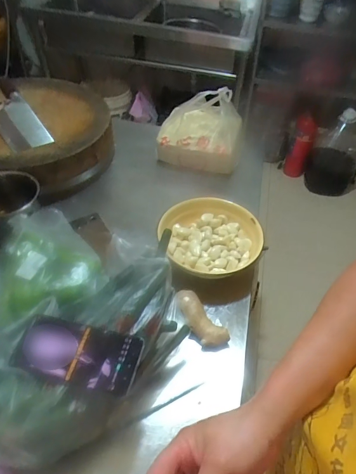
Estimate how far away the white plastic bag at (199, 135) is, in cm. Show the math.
Endpoints: (224, 86), (224, 174)
Physical size ≈ 24.1 cm
Apparent size = 174 - 86 = 88 px
Focal length ≈ 350 px
Distance from the camera = focal length · physical size / apparent size = 350 · 24.1 / 88 = 95.9 cm
